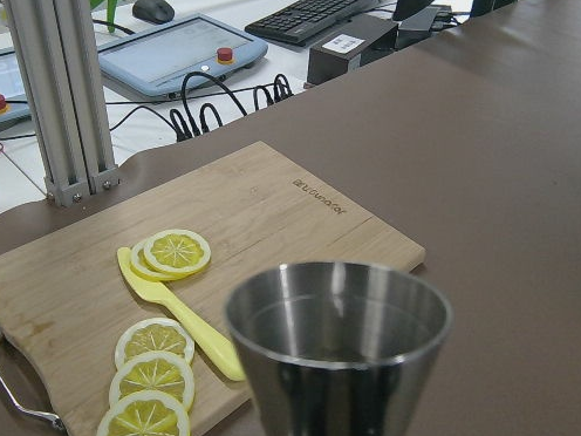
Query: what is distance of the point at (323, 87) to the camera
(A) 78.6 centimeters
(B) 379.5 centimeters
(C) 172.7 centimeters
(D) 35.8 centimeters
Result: (A)
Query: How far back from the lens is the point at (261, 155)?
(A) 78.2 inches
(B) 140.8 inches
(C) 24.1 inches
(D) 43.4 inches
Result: (C)
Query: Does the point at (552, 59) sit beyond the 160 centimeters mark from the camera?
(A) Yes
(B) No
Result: (B)
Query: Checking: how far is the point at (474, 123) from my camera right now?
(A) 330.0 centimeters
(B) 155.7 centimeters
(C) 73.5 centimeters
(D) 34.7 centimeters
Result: (C)
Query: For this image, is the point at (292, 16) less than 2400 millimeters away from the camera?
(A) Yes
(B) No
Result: (A)
